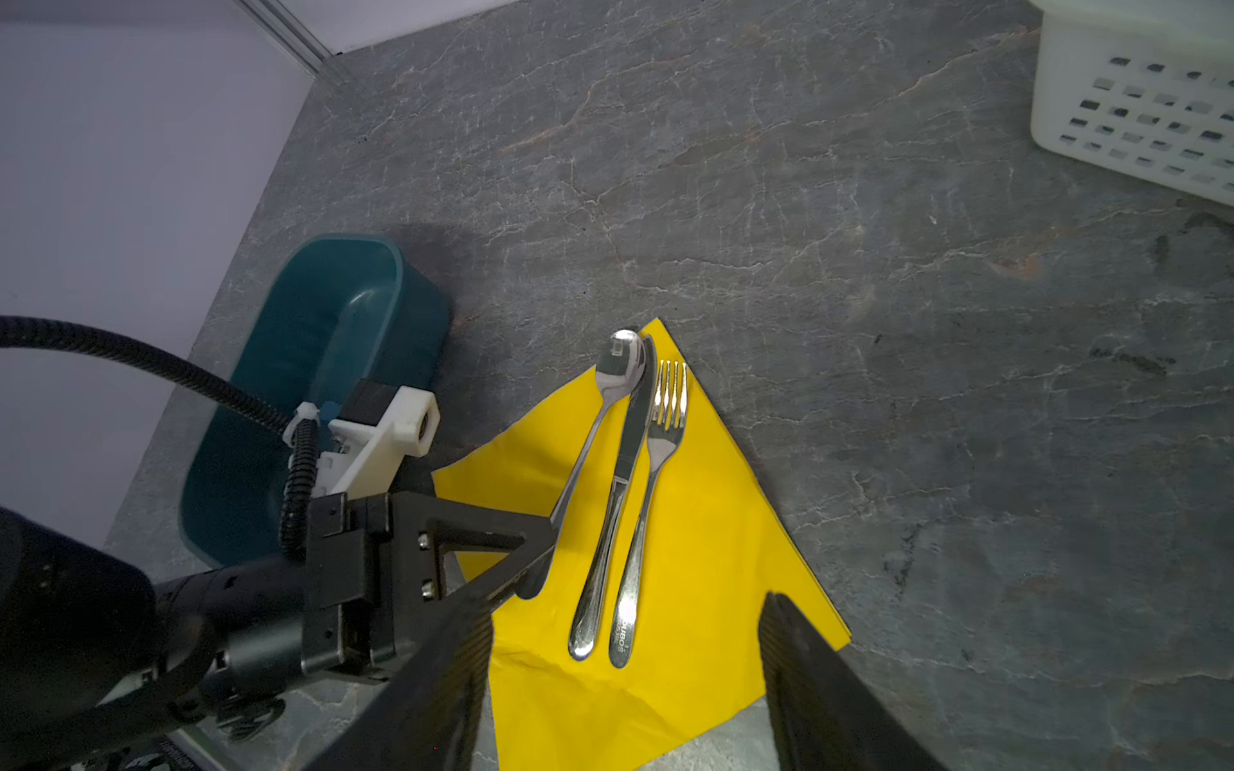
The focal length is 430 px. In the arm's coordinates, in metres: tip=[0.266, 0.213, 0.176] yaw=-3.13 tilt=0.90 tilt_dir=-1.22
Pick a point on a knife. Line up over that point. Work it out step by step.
Knife: at (585, 630)
Going straight down, the gripper lands at: (734, 574)
Offset right in the picture ≈ -0.089 m
Offset up in the picture ≈ -0.029 m
Picture right, in the arm's axes = (cos(yaw), sin(yaw)) = (cos(-3.13), sin(-3.13)) = (-1.000, -0.012)
Picture up, in the arm's axes = (-sin(yaw), cos(yaw)) = (0.012, -1.000)
Move = offset right × picture right + offset up × picture up = -0.089 × (-1.000, -0.012) + (-0.029) × (0.012, -1.000) = (0.089, 0.030) m
New position = tip + move = (0.266, 0.213) + (0.089, 0.030) = (0.355, 0.243) m
Length of the move = √(0.089² + 0.030²) = 0.094 m
Lined up before moving (within 0.02 m)? 0.094 ≥ 0.02, so no
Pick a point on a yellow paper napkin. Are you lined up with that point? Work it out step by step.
Yellow paper napkin: at (589, 713)
Going straight down, the gripper lands at: (734, 574)
Offset right in the picture ≈ -0.085 m
Offset up in the picture ≈ -0.066 m
Picture right, in the arm's axes = (cos(yaw), sin(yaw)) = (cos(-3.13), sin(-3.13)) = (-1.000, -0.012)
Picture up, in the arm's axes = (-sin(yaw), cos(yaw)) = (0.012, -1.000)
Move = offset right × picture right + offset up × picture up = -0.085 × (-1.000, -0.012) + (-0.066) × (0.012, -1.000) = (0.084, 0.067) m
New position = tip + move = (0.266, 0.213) + (0.084, 0.067) = (0.350, 0.280) m
Length of the move = √(0.084² + 0.067²) = 0.107 m
Lined up (within 0.02 m)? 0.107 ≥ 0.02, so no
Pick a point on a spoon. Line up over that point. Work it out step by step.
Spoon: at (619, 367)
Going straight down, the gripper lands at: (734, 574)
Offset right in the picture ≈ -0.064 m
Offset up in the picture ≈ 0.120 m
Picture right, in the arm's axes = (cos(yaw), sin(yaw)) = (cos(-3.13), sin(-3.13)) = (-1.000, -0.012)
Picture up, in the arm's axes = (-sin(yaw), cos(yaw)) = (0.012, -1.000)
Move = offset right × picture right + offset up × picture up = -0.064 × (-1.000, -0.012) + 0.120 × (0.012, -1.000) = (0.065, -0.119) m
New position = tip + move = (0.266, 0.213) + (0.065, -0.119) = (0.331, 0.094) m
Length of the move = √(0.065² + (-0.119)²) = 0.136 m
Lined up before moving (within 0.02 m)? 0.136 ≥ 0.02, so no
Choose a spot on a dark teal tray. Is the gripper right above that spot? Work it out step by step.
Dark teal tray: at (353, 319)
Going straight down, the gripper lands at: (734, 574)
Offset right in the picture ≈ -0.344 m
Offset up in the picture ≈ 0.209 m
Picture right, in the arm's axes = (cos(yaw), sin(yaw)) = (cos(-3.13), sin(-3.13)) = (-1.000, -0.012)
Picture up, in the arm's axes = (-sin(yaw), cos(yaw)) = (0.012, -1.000)
Move = offset right × picture right + offset up × picture up = -0.344 × (-1.000, -0.012) + 0.209 × (0.012, -1.000) = (0.347, -0.205) m
New position = tip + move = (0.266, 0.213) + (0.347, -0.205) = (0.613, 0.008) m
Length of the move = √(0.347² + (-0.205)²) = 0.403 m
Lined up (within 0.02 m)? 0.403 ≥ 0.02, so no
